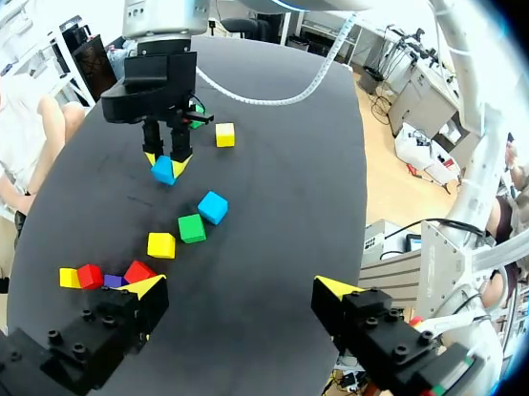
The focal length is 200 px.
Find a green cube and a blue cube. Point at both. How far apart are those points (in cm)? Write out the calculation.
Green cube: at (190, 224), depth: about 25.7 cm
Blue cube: at (214, 206), depth: about 26.7 cm
Difference in the image plane: about 3.9 cm
Depth difference = 26.7 - 25.7 = 1.0 cm
Straight-line distance = sqrt(difference in the image plane^2 + depth difference^2) = sqrt(3.9^2 + 1.0^2) = 4.0 cm
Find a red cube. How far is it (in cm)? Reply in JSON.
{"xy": [91, 275], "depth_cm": 22.0}
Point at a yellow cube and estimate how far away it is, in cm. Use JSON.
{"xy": [160, 243], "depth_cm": 24.5}
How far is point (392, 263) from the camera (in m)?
0.46
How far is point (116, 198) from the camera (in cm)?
29.8
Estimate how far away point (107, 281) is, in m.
0.22
